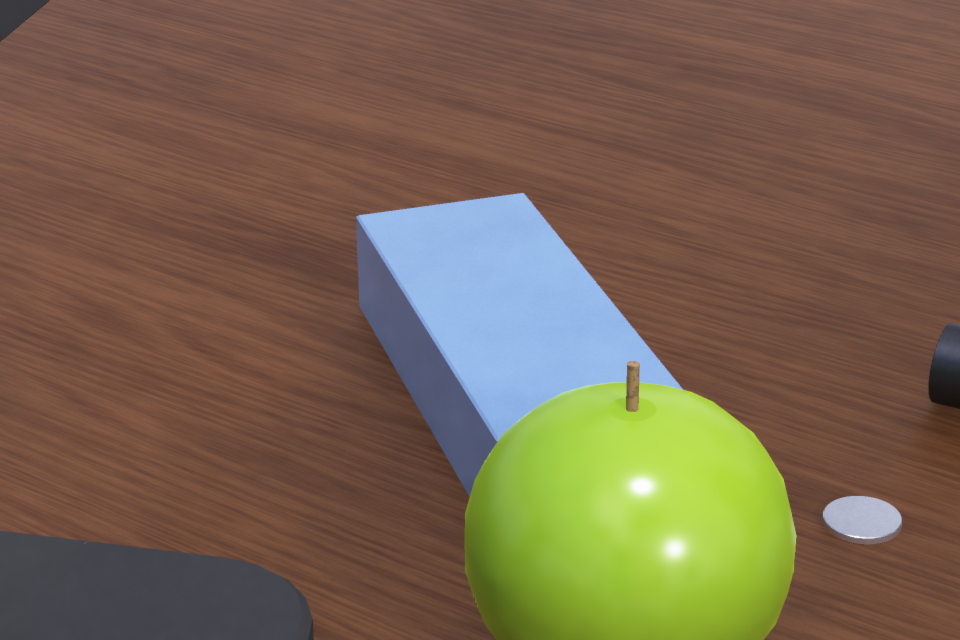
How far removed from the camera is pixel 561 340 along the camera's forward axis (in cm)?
52.5

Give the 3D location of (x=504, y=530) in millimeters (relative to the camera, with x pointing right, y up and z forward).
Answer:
(5, -41, 421)

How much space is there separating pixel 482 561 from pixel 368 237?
0.17 metres

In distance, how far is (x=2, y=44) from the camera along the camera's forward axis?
0.80m

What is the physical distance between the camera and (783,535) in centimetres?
42.6

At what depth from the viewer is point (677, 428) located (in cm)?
42.3

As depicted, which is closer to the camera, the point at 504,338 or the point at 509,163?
the point at 504,338

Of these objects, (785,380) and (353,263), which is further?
(353,263)

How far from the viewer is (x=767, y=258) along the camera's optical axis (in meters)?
0.63

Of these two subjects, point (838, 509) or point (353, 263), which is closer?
point (838, 509)

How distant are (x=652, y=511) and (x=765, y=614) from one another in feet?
0.11

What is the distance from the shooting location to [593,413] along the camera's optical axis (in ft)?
1.40

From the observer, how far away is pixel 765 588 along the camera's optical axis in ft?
1.38

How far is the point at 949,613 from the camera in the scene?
1.548 feet

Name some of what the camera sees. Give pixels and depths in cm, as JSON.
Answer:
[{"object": "coin", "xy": [862, 520], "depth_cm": 50.1}]

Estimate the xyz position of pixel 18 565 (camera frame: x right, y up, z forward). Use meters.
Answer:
(-0.101, -0.054, 0.474)

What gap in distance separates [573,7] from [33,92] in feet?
0.69

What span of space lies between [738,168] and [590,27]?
0.456 feet
